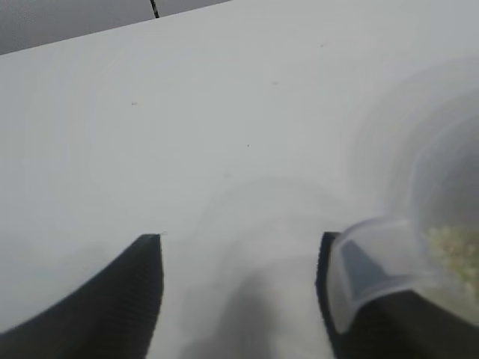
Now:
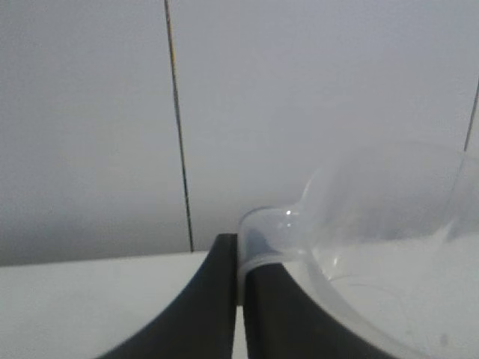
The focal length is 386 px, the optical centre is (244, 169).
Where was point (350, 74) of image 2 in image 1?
out of view
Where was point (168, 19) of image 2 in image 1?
out of view
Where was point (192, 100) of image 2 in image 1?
out of view
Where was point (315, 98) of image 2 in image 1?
out of view
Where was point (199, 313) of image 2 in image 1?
on the gripper
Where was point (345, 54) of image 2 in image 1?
out of view
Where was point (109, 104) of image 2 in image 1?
out of view
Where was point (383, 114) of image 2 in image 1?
out of view
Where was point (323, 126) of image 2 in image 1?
out of view
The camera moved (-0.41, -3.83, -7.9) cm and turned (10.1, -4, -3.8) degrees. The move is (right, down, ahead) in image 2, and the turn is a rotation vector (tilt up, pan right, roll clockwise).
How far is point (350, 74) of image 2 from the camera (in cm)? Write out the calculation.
In image 1: out of view, so can't triangulate
Estimated depth ≈ 44.3 cm
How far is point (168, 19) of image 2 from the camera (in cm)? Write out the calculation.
In image 1: out of view, so can't triangulate
Estimated depth ≈ 39.5 cm
